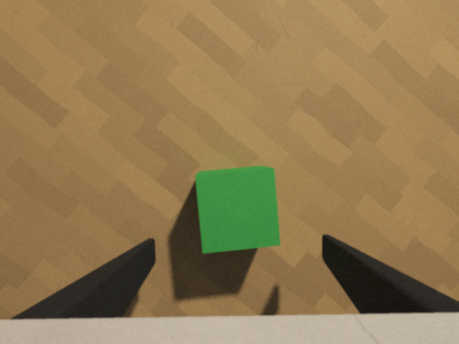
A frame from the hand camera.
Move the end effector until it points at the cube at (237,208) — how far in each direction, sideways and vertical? Shift it 0.0 centimetres to the left and 2.1 centimetres up.
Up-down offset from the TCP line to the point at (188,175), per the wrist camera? Looks like 3.5 centimetres up.
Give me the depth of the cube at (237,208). Roughly 14.2 centimetres.
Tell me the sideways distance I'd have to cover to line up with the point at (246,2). About 0.5 centimetres to the right.
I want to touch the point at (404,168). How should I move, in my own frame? That's 10.5 centimetres to the right, 3.8 centimetres up and 4.2 centimetres forward.
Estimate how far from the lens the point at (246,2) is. Roughly 17.5 centimetres.
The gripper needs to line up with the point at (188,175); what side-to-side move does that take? Estimate: 3.0 centimetres to the left.
